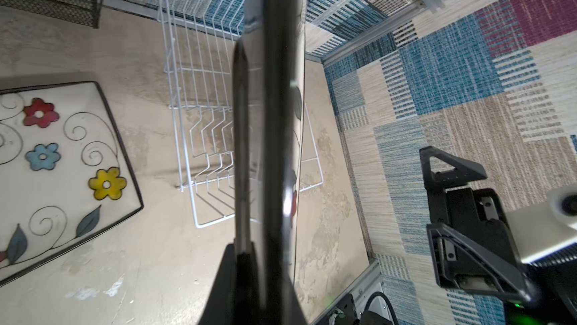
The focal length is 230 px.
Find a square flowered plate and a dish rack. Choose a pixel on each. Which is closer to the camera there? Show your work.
Square flowered plate: pixel (43, 187), depth ≈ 29.7 cm
Dish rack: pixel (202, 1), depth ≈ 51.2 cm
Compare the depths: 29.7 < 51.2
Answer: square flowered plate
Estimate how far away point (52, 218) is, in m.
0.296
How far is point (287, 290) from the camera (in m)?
0.063
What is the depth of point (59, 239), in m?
0.293
